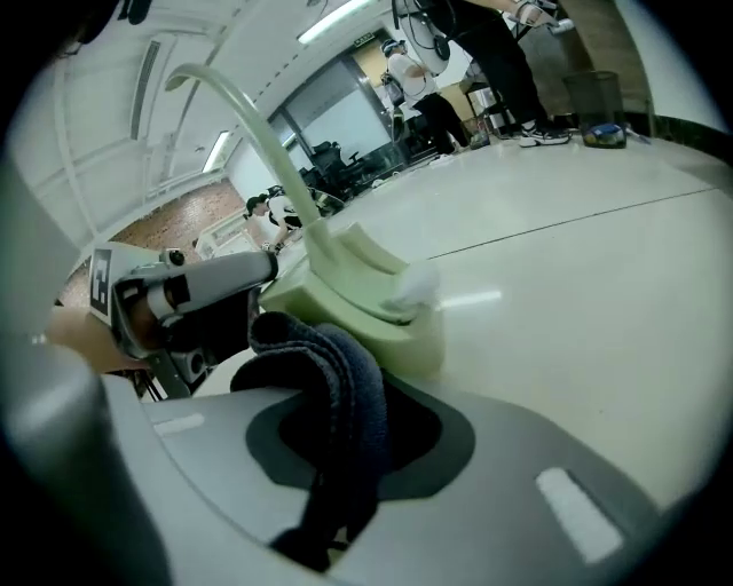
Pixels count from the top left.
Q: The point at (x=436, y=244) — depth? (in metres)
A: approx. 0.265 m
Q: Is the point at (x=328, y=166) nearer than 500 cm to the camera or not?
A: yes
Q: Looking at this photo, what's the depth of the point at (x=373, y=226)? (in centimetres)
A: approx. 55.1 cm
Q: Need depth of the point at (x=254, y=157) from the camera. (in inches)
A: approx. 118.0 in
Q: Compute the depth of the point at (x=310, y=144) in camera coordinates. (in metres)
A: approx. 2.900 m
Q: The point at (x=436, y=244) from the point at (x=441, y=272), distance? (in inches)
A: approx. 3.2 in
